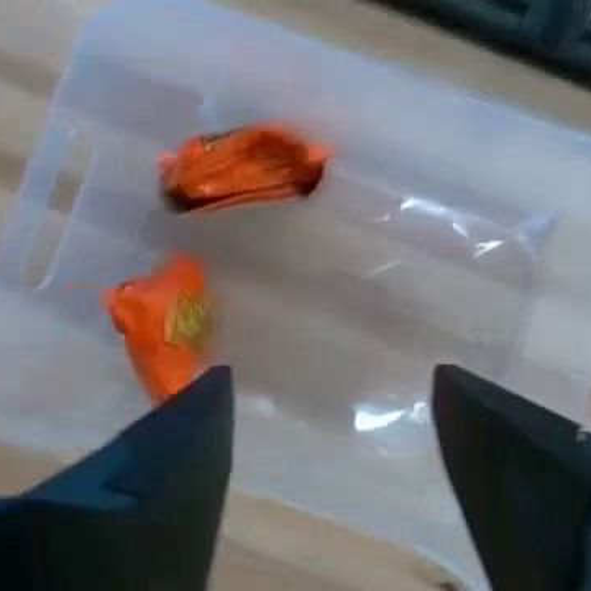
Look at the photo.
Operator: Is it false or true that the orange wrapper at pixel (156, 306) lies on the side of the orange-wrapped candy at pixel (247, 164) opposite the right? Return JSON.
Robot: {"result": "true"}
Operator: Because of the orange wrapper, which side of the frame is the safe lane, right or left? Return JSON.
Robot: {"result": "right"}
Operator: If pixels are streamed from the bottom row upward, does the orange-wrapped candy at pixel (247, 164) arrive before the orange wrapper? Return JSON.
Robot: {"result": "no"}
